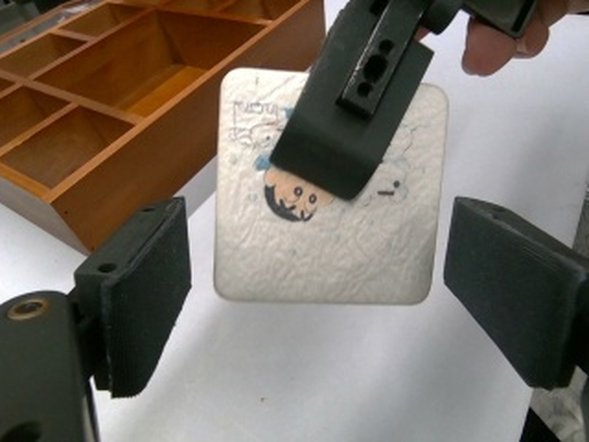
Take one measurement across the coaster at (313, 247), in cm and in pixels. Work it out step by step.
Actual span ≈ 5.7 cm
Opposite edges: (218, 182), (438, 198)
Span in pixels = √((438 - 218)² + (198 - 182)²) = 221 px
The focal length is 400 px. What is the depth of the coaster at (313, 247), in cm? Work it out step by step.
Distance = focal length × actual span / span in pixels = 400 × 5.7 / 221 = 10.3 cm
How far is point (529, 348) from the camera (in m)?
0.07
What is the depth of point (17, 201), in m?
0.23
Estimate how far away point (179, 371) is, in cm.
17.6
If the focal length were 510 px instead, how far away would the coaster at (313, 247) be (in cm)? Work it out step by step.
Distance = focal length × actual span / span in pixels = 510 × 5.7 / 221 = 13.2 cm
